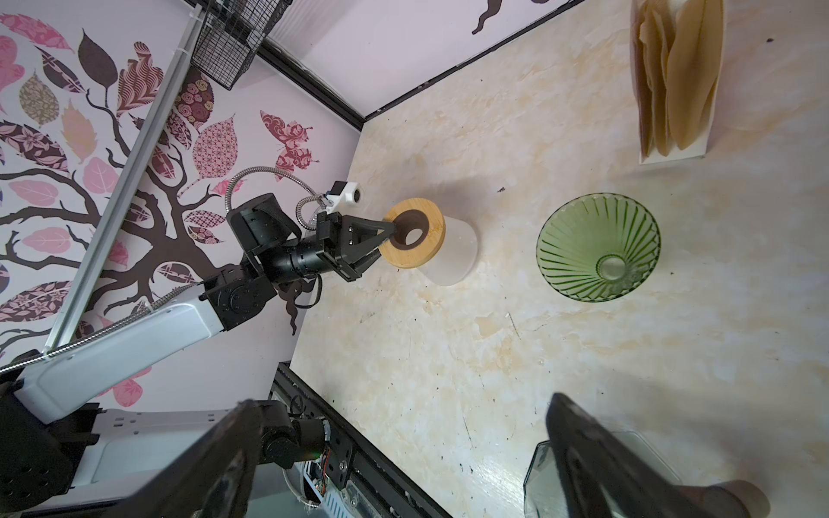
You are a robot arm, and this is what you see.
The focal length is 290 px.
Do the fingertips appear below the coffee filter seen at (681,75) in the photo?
yes
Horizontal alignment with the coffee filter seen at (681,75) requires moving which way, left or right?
right
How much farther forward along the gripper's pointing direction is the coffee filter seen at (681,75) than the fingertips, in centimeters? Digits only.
23.3
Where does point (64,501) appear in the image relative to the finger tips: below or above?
below
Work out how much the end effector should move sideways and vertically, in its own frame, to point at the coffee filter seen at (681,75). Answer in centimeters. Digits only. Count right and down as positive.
[25.5, -9.8]
